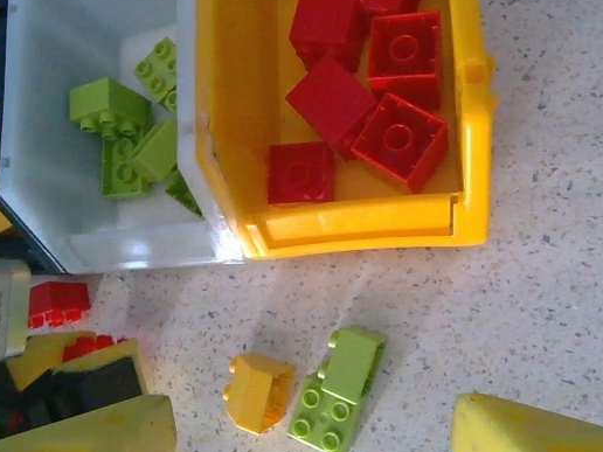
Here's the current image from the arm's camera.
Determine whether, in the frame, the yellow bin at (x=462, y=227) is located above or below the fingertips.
Above
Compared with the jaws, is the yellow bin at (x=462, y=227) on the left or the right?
Right
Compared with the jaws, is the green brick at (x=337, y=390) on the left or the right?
Right
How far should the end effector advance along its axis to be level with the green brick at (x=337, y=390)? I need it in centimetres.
10 centimetres
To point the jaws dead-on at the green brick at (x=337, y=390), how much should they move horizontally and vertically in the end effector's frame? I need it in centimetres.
1 centimetre right, 8 centimetres down
